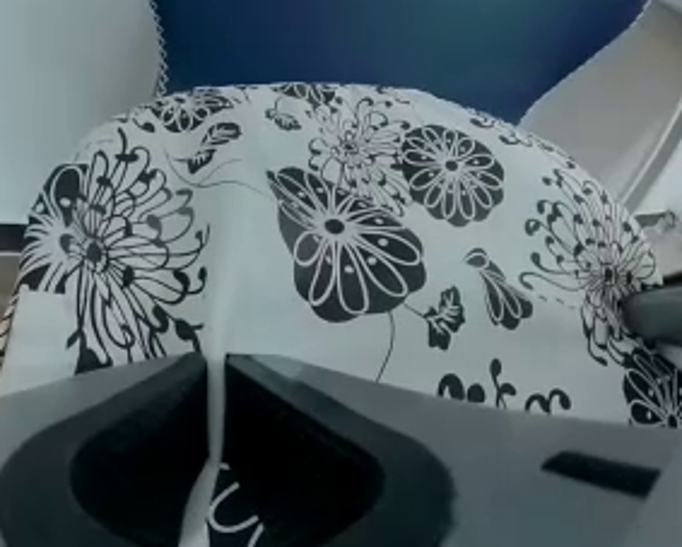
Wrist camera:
1. How much more depth does point [169, 307] have than point [415, 413] (metres)? A rough figure will do. Leave out the unit.
0.03
2. is point [160, 319] more distant from the lens than point [430, 459]
True or false?
True
3. Point [434, 442] — depth (metres)? A rough figure will do. Leave out the unit.
0.07
4. Please give distance of point [434, 442] from point [107, 422]. Measure in metres. A rough figure will do. Leave out the unit.
0.06
5. What is the depth value of point [427, 456] (metres)? A rough figure will do. Leave out the unit.
0.07
6. Would you say point [107, 422] lies more than 0.03 metres from where the camera is? True or false?
True
